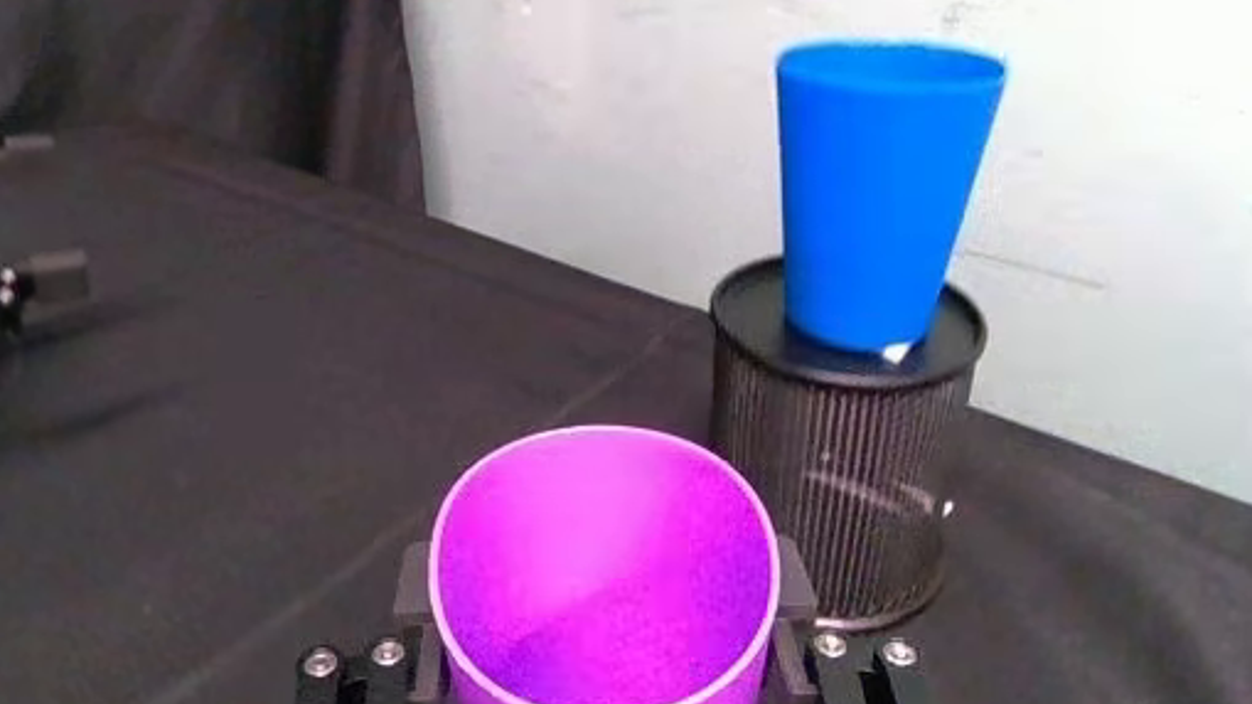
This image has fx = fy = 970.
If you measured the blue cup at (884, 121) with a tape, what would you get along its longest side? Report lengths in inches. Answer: 3.7 inches
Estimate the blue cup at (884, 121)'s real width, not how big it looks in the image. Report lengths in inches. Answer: 2.0 inches
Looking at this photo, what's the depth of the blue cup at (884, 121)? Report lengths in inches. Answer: 9.9 inches
